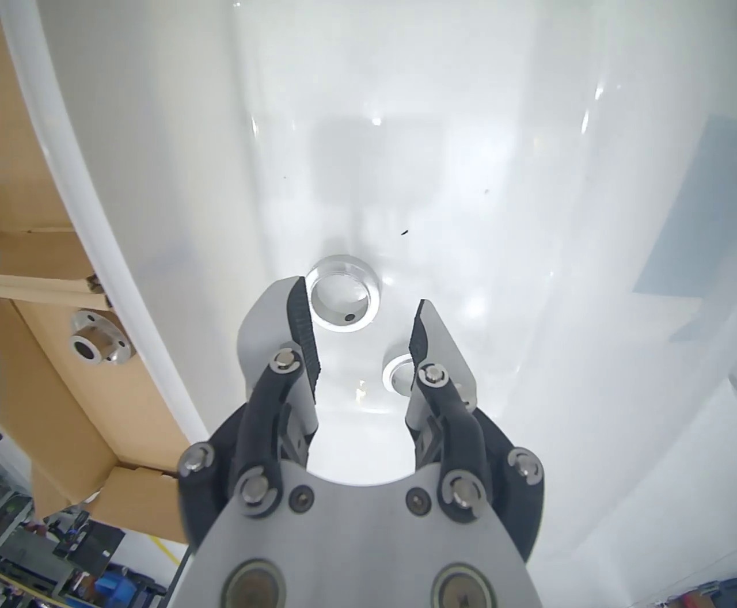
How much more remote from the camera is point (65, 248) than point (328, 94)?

My estimate is 2.0 centimetres.

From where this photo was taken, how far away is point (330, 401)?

Estimated at 23.4 centimetres.

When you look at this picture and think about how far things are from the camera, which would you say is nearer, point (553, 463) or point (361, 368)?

Point (361, 368) is nearer.

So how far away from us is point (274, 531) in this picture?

Point (274, 531) sits about 5.4 centimetres away.

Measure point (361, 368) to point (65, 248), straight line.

About 20.3 centimetres, straight-line.

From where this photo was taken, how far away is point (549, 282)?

16.6 centimetres.

